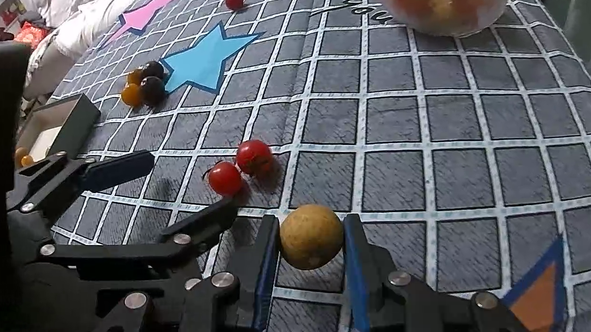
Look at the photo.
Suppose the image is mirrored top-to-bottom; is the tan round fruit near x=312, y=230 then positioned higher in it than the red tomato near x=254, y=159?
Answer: Yes
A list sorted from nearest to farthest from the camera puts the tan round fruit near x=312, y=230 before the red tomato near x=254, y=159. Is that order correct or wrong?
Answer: Correct
